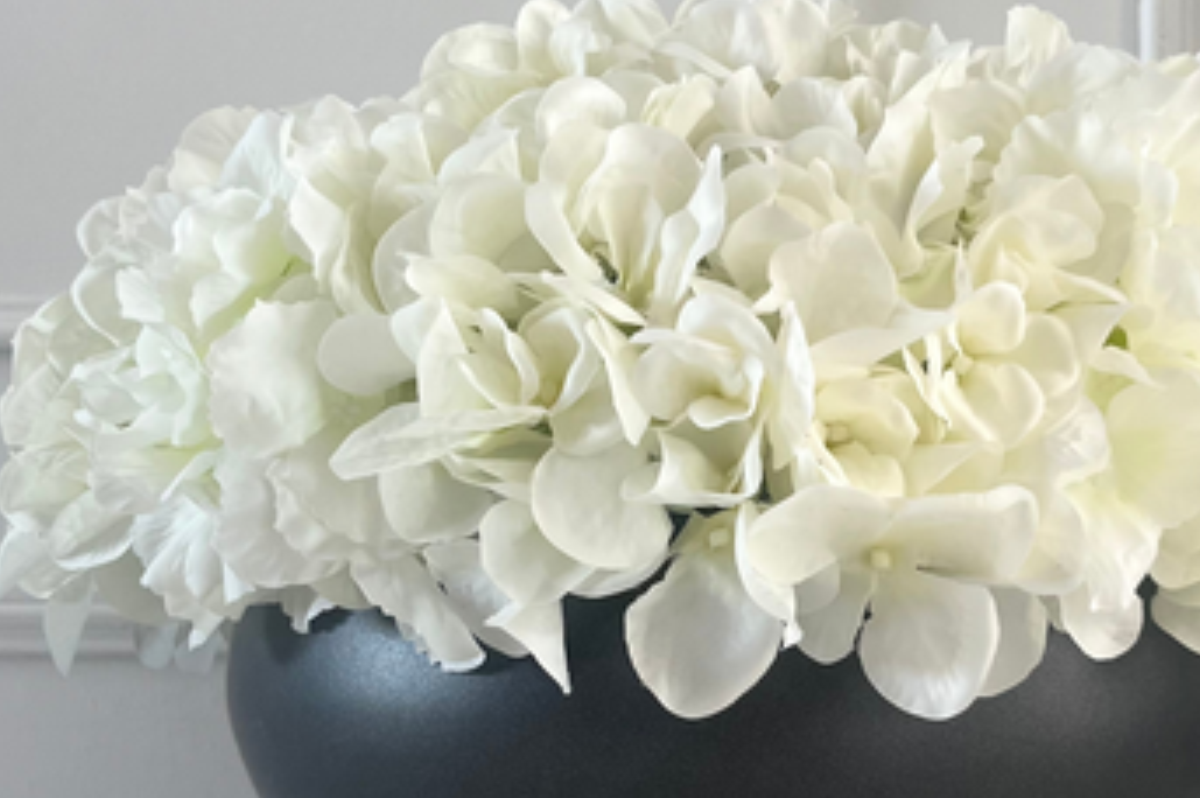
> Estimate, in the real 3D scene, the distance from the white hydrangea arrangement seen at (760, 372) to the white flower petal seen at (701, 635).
5.8 centimeters
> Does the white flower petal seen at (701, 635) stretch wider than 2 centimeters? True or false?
true
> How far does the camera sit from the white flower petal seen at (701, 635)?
62.9 centimeters
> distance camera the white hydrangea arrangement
62.4 centimeters
